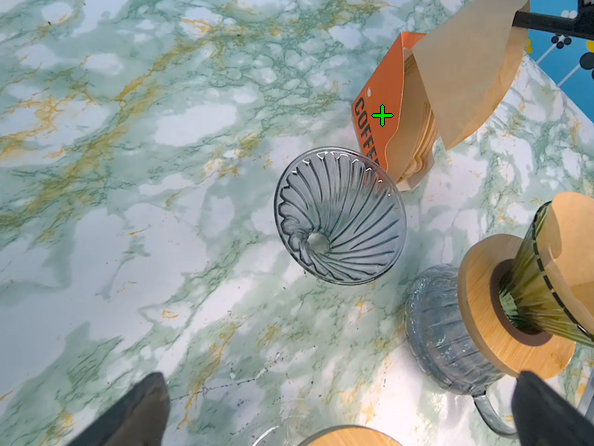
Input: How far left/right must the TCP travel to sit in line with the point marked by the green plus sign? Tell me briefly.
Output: Probably 0.051 m to the right.
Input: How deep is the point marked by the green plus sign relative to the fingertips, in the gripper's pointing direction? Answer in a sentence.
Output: It's 0.297 m.
